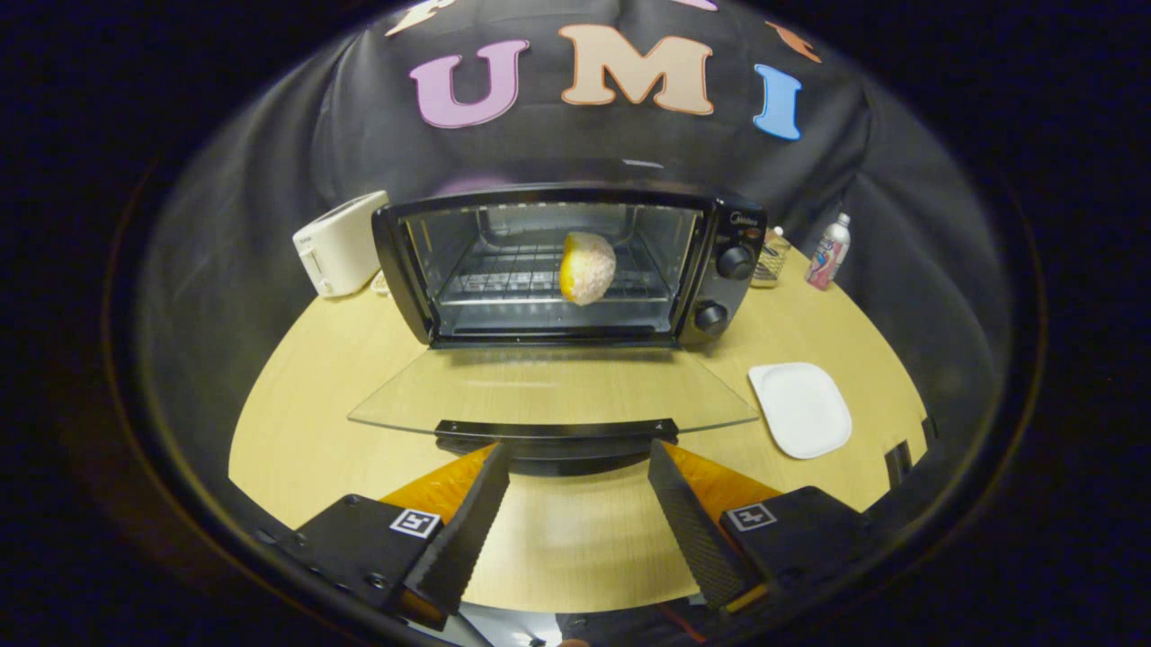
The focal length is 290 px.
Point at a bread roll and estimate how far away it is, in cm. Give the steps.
Location: (588, 267)
Edge pixels: (560, 266), (615, 273)
Span in the image = √((615 - 560)² + (273 - 266)²) = 55 px
Physical span ≈ 4.7 cm
Distance from the camera = focal length · physical span / span in the image = 290 · 4.7 / 55 = 24.8 cm
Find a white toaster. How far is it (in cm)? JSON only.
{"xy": [340, 243], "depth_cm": 33.9}
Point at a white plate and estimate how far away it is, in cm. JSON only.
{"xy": [800, 409], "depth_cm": 26.1}
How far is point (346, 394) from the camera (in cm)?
26.8
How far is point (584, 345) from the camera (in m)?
0.308
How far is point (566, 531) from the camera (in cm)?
18.5
